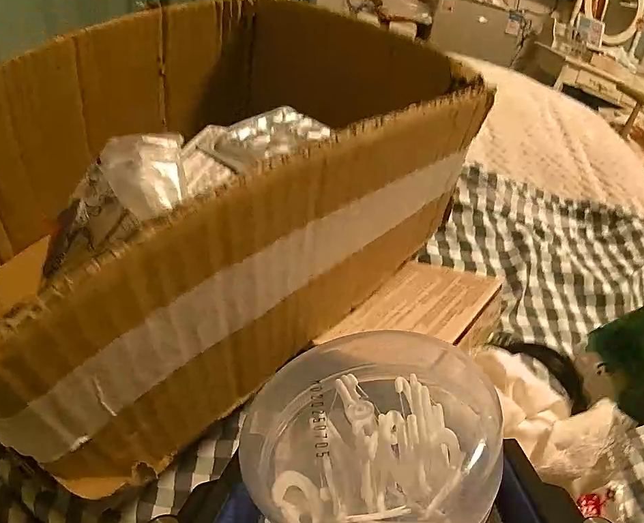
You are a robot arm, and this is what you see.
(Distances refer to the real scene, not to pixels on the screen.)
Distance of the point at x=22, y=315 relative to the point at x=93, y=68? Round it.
0.25 meters
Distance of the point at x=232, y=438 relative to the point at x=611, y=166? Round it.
0.49 meters
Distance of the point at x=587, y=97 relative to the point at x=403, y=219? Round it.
1.93 meters
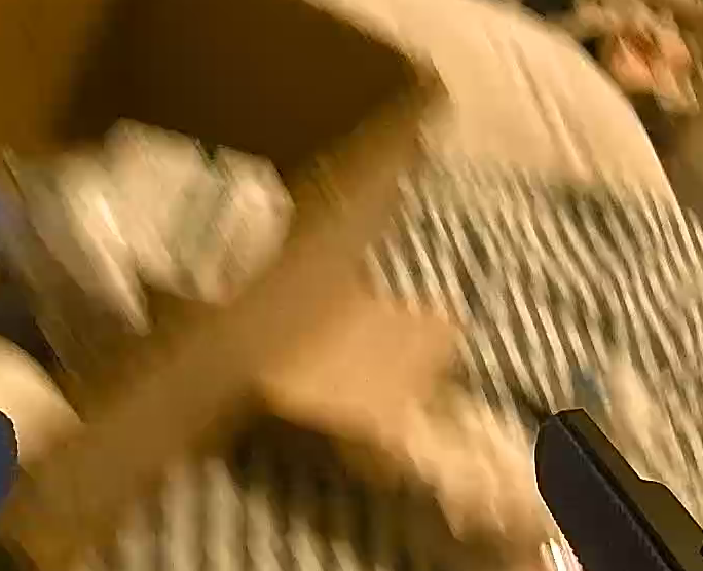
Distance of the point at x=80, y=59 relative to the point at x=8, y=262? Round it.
0.19 meters
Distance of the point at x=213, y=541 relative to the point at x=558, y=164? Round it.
0.42 meters
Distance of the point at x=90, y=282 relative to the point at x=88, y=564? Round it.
0.12 meters
